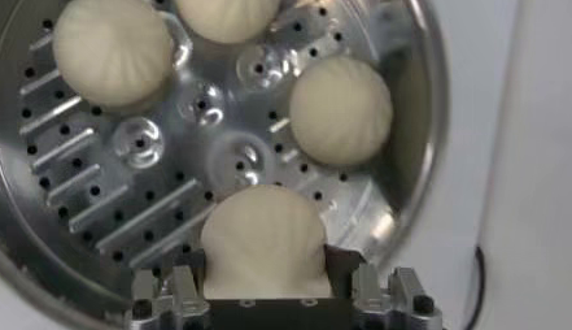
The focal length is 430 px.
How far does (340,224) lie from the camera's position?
313 millimetres

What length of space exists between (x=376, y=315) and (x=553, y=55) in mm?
529

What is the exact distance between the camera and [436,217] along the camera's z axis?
1.650ft

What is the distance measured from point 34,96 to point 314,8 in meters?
0.212

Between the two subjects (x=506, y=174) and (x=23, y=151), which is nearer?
(x=23, y=151)

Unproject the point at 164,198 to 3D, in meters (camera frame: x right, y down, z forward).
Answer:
(-0.085, 0.023, 0.292)

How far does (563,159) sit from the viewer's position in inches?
21.44

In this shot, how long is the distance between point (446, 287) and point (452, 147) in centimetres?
16.0

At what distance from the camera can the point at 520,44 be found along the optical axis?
54.2cm

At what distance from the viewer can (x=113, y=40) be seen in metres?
0.245

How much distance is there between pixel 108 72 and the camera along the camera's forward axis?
0.817 feet

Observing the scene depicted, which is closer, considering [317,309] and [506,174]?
[317,309]

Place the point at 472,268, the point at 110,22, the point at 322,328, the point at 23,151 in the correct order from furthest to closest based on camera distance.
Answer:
the point at 472,268, the point at 23,151, the point at 110,22, the point at 322,328

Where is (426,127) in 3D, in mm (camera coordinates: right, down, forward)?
(86, -23, 274)

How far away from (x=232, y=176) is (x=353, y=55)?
12.9 cm

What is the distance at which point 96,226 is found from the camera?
0.279 m

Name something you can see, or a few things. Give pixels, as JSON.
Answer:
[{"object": "baozi", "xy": [262, 239]}]

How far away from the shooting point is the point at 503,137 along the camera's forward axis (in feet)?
1.736
